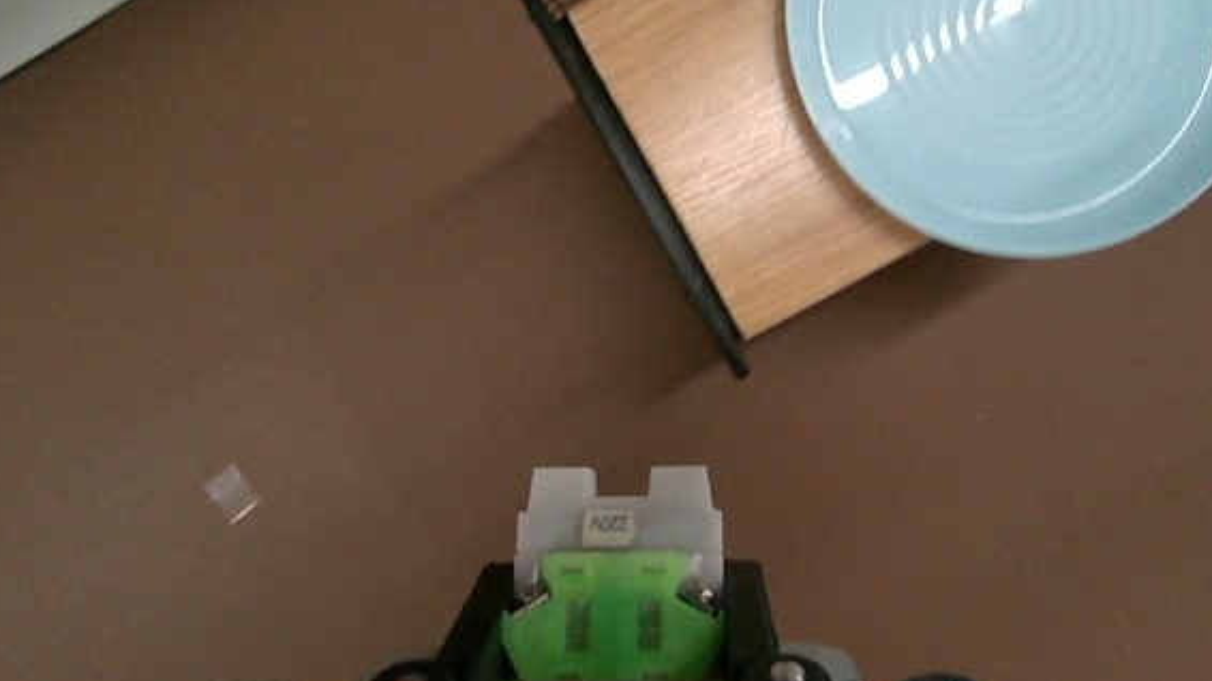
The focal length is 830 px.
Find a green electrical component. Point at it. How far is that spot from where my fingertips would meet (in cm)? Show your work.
Where the fingertips would meet: at (622, 607), depth ≈ 16.4 cm
Green electrical component: at (613, 622), depth ≈ 13.6 cm
Ahead = object depth - fingertip depth = 13.6 - 16.4 = -2.8 cm
Right of the fingertips ≈ 0.0 cm
Down from the fingertips ≈ -0.9 cm
Total distance = sqrt(ahead^2 + right^2 + down^2) = sqrt((-2.8)^2 + 0.0^2 + (-0.9)^2) = 2.9 cm
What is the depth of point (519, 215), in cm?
49.4
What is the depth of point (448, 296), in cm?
49.8
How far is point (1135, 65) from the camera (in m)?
0.32
